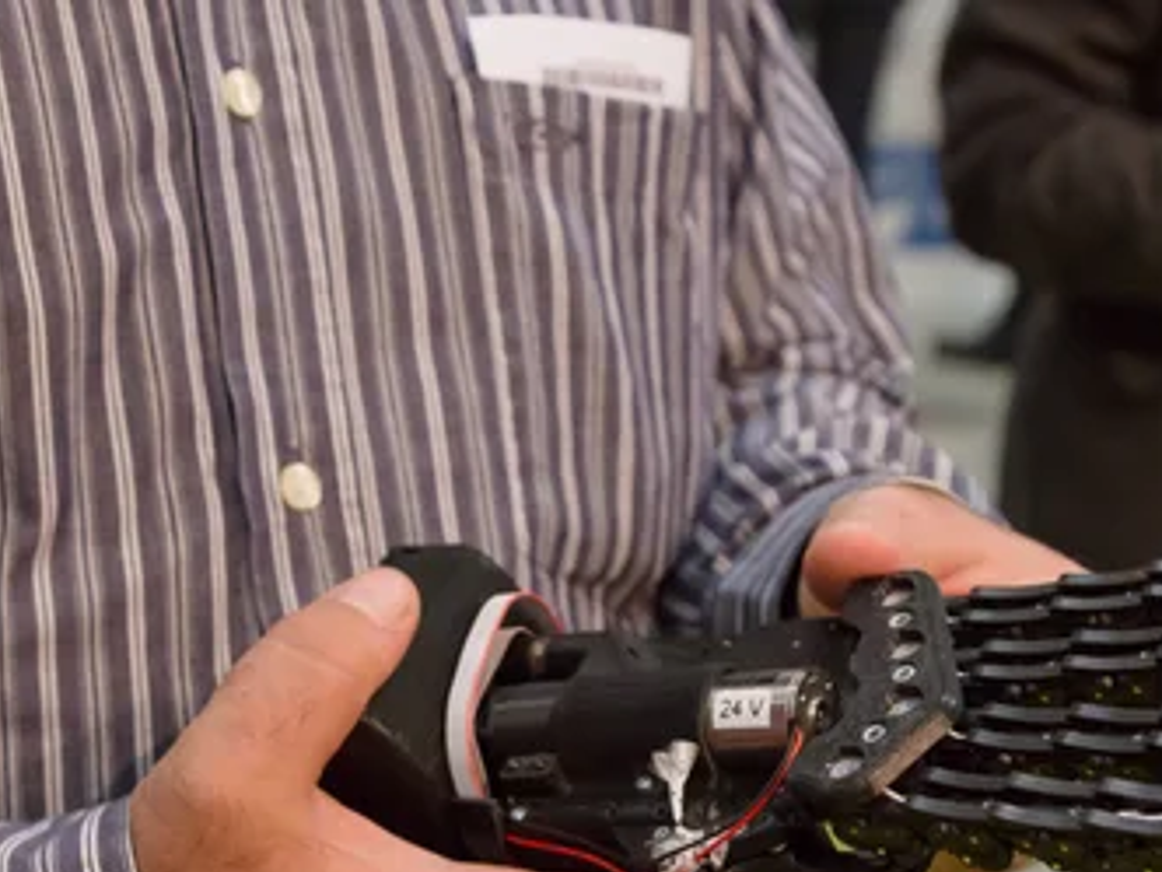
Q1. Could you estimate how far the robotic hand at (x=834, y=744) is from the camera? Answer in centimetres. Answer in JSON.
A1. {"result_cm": 81.2}

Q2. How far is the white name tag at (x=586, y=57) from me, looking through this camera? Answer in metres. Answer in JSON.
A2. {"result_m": 1.007}

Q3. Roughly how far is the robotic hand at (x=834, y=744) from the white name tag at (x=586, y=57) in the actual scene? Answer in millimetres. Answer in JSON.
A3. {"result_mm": 302}

